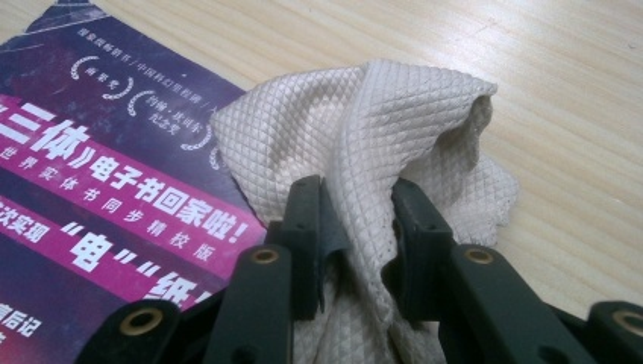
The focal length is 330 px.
Of the spot at (351, 146) and the spot at (437, 15), which sits deeper in the scene?

The spot at (437, 15).

what is distance between the spot at (210, 258) and the spot at (437, 15)

Approx. 16.8 centimeters.

Depth check: is the spot at (570, 123) in front of the bunched white cloth at (364, 137) from the camera's point of view? True or false?

False.

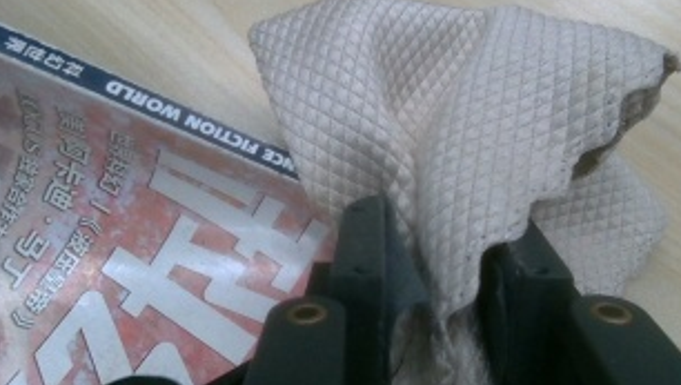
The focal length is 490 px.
Of the magazine at (81, 225) and the spot at (517, 41), which sits deeper in the scene?

The magazine at (81, 225).

what is distance between the spot at (47, 245) and the magazine at (81, 225)

Approx. 0.9 centimeters.

Depth check: is the spot at (321, 127) in front of the spot at (47, 245) from the camera's point of view? True or false?

True.

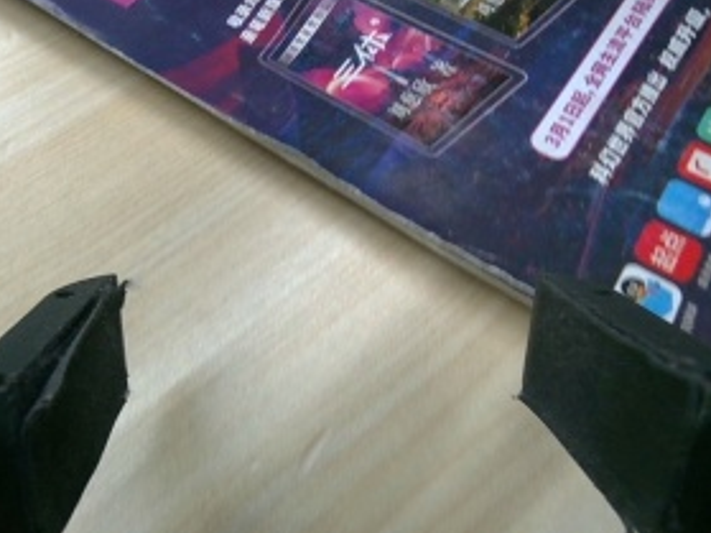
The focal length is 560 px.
Of the spot at (625, 376) and the magazine at (505, 75), which sits deeper in the scene?

The magazine at (505, 75).

what is distance between the magazine at (505, 75) and the spot at (510, 223)

Approx. 4.8 centimeters.

Depth check: is the spot at (207, 16) in front of the spot at (240, 263) from the camera's point of view? True or false?

False.

